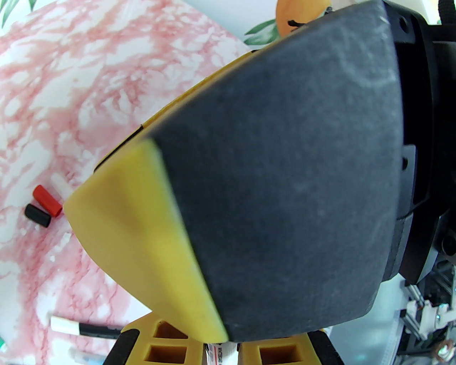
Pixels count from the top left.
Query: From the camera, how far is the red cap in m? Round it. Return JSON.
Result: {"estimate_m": 0.20}
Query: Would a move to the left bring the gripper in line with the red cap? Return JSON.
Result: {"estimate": true}
